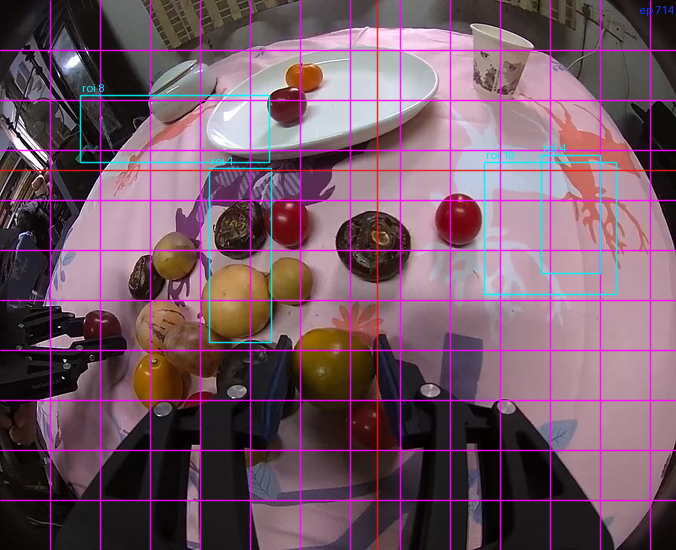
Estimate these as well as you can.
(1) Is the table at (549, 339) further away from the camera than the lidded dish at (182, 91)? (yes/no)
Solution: No.
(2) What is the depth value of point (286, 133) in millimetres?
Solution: 227 mm.
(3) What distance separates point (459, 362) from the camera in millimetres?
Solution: 126 mm.
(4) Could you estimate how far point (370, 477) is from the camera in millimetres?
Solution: 111 mm.
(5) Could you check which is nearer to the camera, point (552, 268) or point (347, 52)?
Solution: Point (552, 268).
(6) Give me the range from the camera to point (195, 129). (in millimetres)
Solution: 292 mm.
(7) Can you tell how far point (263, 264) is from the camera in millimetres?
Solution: 176 mm.
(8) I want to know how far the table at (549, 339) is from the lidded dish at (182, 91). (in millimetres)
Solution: 562 mm.
